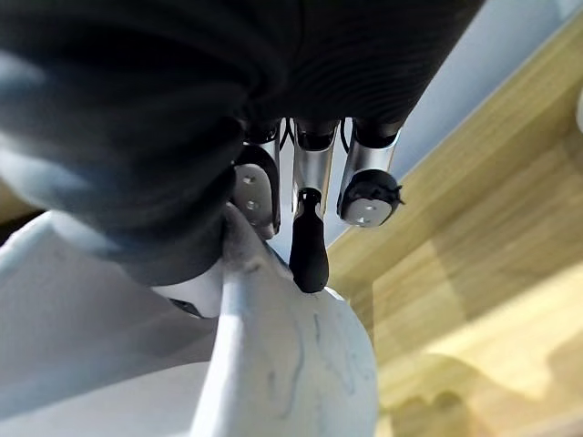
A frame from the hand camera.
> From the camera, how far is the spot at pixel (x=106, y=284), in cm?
Somewhere near 9.9 centimetres.
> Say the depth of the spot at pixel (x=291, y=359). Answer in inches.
Close to 3.1 inches.
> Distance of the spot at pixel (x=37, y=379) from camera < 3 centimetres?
no
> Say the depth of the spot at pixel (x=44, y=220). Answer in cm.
About 8.6 centimetres from the camera.
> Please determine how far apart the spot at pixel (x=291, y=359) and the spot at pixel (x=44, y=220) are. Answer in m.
It comes to 0.087 metres.
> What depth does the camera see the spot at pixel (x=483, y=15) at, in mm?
Close to 251 millimetres.
